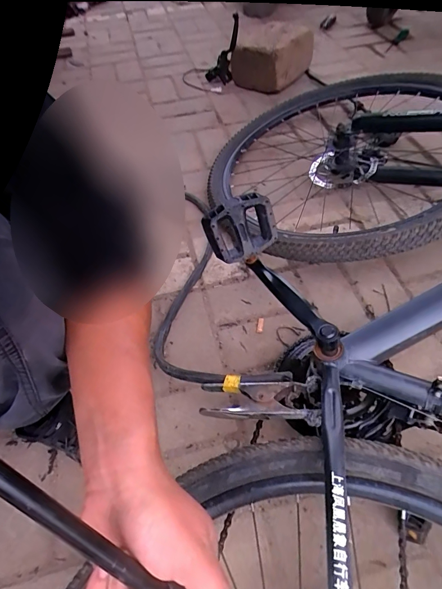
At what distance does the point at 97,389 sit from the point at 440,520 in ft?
1.120

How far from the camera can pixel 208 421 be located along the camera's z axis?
0.550m

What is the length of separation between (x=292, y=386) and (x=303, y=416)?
4.1 centimetres

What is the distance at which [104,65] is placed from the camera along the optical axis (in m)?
1.165

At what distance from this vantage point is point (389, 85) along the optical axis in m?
0.674

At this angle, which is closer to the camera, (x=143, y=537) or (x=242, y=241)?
(x=143, y=537)

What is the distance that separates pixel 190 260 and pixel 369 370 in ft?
1.390

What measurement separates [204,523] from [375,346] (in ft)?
1.044

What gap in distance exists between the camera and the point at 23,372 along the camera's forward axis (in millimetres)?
261

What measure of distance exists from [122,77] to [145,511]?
4.202 feet

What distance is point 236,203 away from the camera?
1.435 ft

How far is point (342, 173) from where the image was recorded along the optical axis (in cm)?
72.2

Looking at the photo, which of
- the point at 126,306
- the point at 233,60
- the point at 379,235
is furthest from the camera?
the point at 233,60

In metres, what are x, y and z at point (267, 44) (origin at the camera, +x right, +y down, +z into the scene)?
(0.121, -0.652, 0.890)

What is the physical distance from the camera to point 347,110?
0.835 m

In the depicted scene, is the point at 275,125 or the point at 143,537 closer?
the point at 143,537

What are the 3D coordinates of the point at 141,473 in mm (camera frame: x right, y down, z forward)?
(-51, 116, 222)

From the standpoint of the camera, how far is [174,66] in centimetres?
110.7

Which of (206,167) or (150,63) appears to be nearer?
(206,167)

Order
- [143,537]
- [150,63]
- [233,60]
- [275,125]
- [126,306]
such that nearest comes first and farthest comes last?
[143,537] < [126,306] < [275,125] < [233,60] < [150,63]

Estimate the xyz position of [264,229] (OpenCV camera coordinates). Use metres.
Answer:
(0.061, -0.093, 0.485)

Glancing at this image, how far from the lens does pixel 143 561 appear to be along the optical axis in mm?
200

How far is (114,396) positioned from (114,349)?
0.042 m
